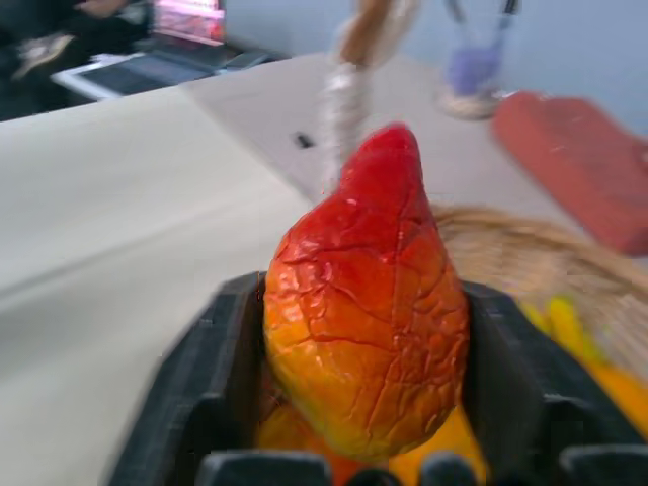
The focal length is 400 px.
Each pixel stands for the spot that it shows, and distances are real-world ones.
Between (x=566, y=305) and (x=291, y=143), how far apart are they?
357 mm

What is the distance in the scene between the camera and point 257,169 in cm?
43.7

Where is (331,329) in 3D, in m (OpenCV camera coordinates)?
(0.002, 0.015, 0.070)

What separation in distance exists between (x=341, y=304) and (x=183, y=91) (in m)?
0.612

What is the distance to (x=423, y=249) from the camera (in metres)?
0.078

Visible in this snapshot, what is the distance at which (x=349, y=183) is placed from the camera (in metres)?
0.084

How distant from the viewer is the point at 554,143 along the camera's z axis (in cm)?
41.6

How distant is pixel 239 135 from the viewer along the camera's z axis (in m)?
0.494

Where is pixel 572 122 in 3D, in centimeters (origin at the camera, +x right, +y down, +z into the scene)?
(28.7, -13.8, 45.0)

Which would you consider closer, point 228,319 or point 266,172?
point 228,319

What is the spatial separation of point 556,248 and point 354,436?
0.172 metres

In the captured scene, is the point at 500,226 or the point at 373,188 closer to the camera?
the point at 373,188

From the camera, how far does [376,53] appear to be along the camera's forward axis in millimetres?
137

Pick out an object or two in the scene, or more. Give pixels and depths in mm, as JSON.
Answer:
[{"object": "red mango", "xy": [363, 304], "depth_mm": 71}]

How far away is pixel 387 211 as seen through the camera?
0.079 m

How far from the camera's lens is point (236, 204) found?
0.387 meters

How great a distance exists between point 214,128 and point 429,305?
1.588 feet

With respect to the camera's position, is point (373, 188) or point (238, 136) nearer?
point (373, 188)
